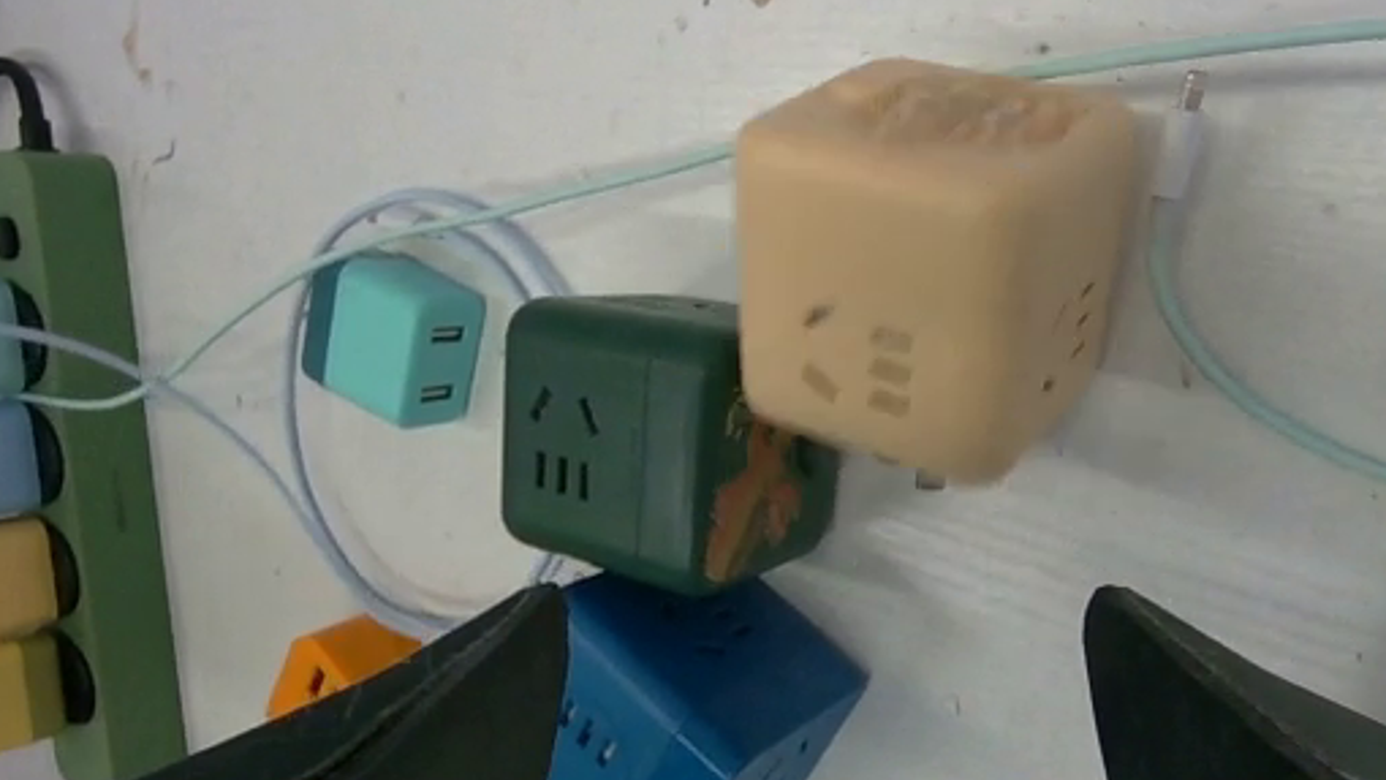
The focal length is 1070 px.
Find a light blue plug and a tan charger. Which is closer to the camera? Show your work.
Light blue plug: pixel (392, 330), depth ≈ 29.4 cm
Tan charger: pixel (930, 210), depth ≈ 16.5 cm
Comparison: 16.5 < 29.4
Closer to the camera: tan charger
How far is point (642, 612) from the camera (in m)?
0.24
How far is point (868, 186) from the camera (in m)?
0.17
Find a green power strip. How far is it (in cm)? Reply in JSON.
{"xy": [47, 216], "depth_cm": 37.7}
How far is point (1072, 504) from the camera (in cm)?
23.3
